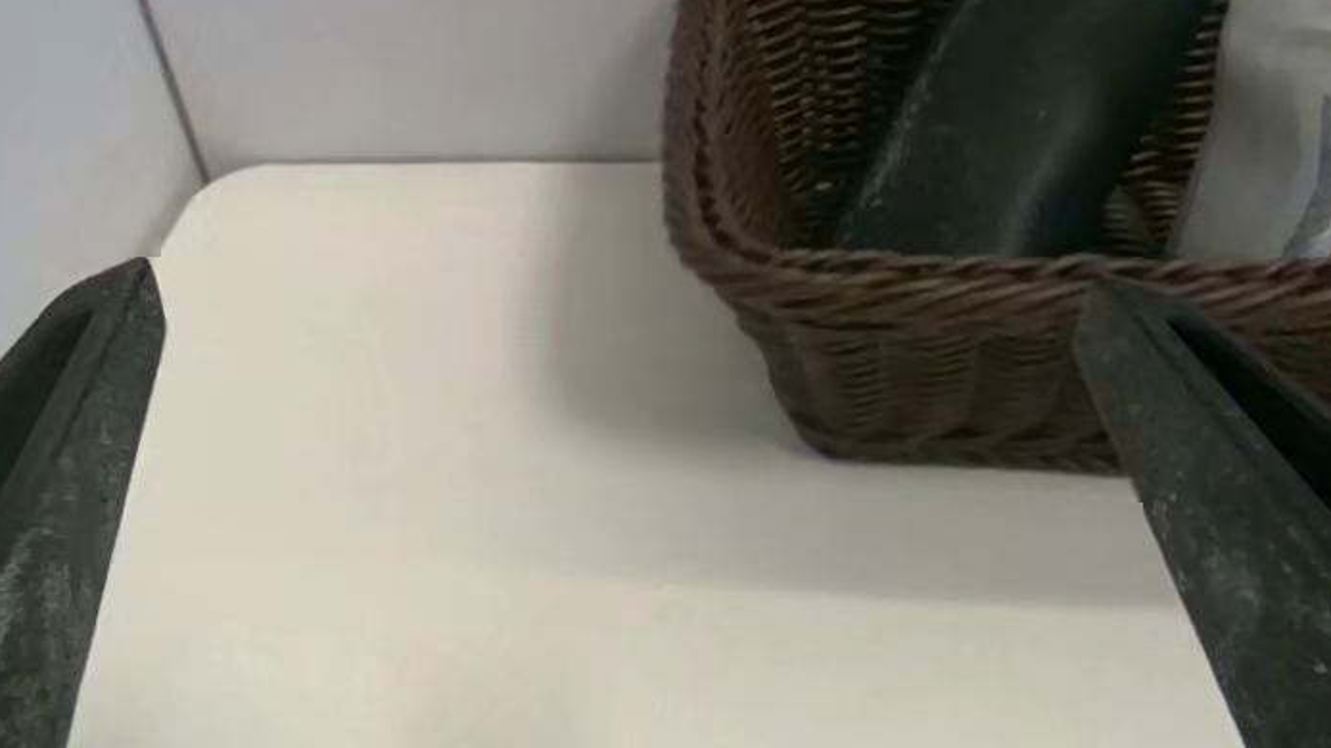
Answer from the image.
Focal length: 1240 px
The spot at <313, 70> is 48 mm above the tabletop.
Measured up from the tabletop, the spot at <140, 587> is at 0 mm.
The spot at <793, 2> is 82 mm above the tabletop.
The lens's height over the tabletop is 287 mm.
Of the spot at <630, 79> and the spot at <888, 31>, the spot at <888, 31> is higher.
